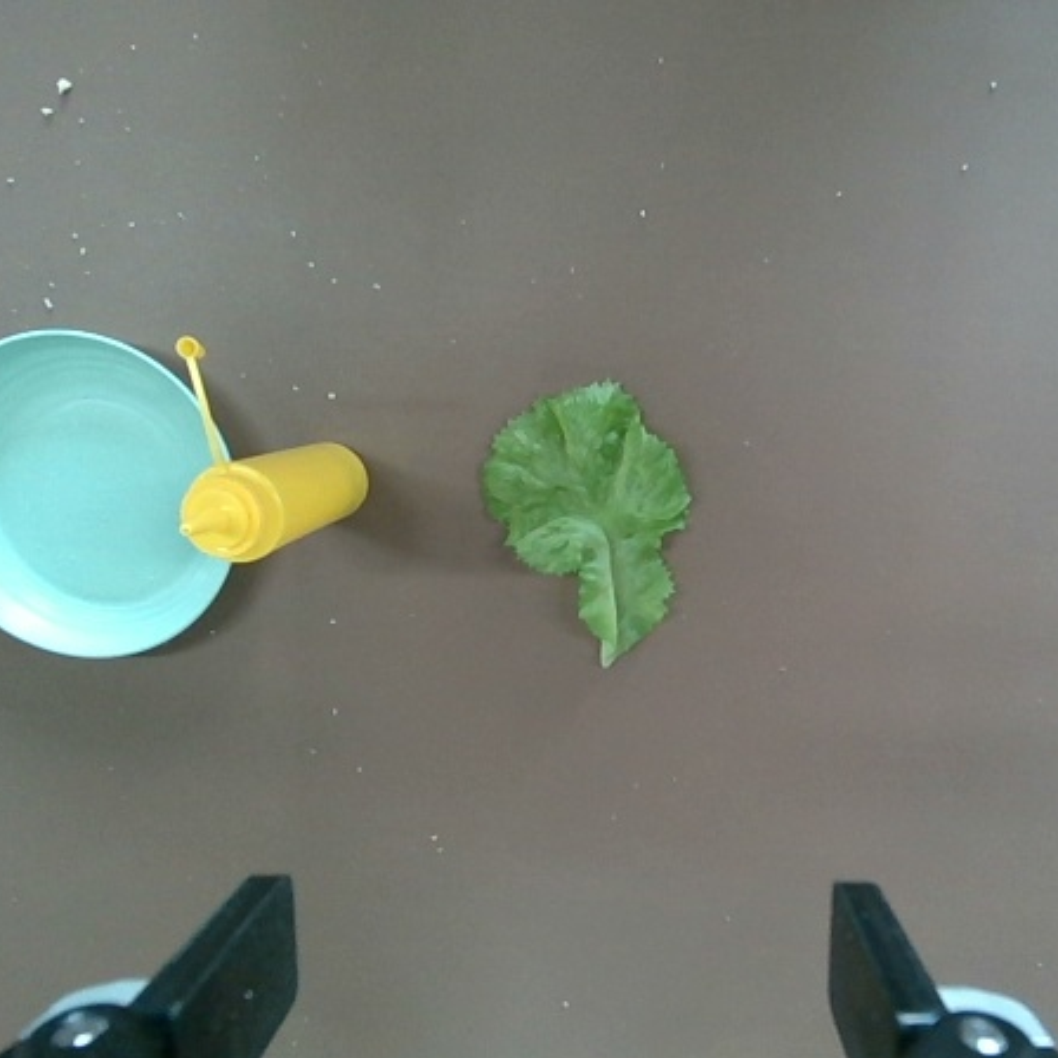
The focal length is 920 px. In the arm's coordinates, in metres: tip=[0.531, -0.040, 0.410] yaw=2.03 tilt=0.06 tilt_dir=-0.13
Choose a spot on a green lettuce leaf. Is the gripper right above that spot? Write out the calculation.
Green lettuce leaf: pixel (586, 490)
Going straight down, the gripper lands at: (630, 559)
Error right in the image: about -0.026 m
Error up in the image: about 0.043 m
Image right, in the arm's axes = (cos(yaw), sin(yaw)) = (cos(2.03), sin(2.03)) = (-0.443, 0.896)
Image up, in the arm's axes = (-sin(yaw), cos(yaw)) = (-0.896, -0.443)
Move = error right * image right + error up * image up = -0.026 * (-0.443, 0.896) + 0.043 * (-0.896, -0.443) = (-0.027, -0.042) m
New position = tip + move = (0.531, -0.040) + (-0.027, -0.042) = (0.504, -0.082) m
Length of the move = sqrt((-0.027)^2 + (-0.042)^2) = 0.050 m
Lined up (within 0.02 m)? 0.050 >= 0.02, so no
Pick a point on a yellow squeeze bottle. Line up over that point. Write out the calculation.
Yellow squeeze bottle: pixel (251, 506)
Going straight down, the gripper lands at: (630, 559)
Error right in the image: about -0.169 m
Error up in the image: about 0.048 m
Image right, in the arm's axes = (cos(yaw), sin(yaw)) = (cos(2.03), sin(2.03)) = (-0.443, 0.896)
Image up, in the arm's axes = (-sin(yaw), cos(yaw)) = (-0.896, -0.443)
Move = error right * image right + error up * image up = -0.169 * (-0.443, 0.896) + 0.048 * (-0.896, -0.443) = (0.032, -0.173) m
New position = tip + move = (0.531, -0.040) + (0.032, -0.173) = (0.563, -0.213) m
Length of the move = sqrt(0.032^2 + (-0.173)^2) = 0.176 m
Lined up before the move (within 0.02 m)? 0.176 >= 0.02, so no
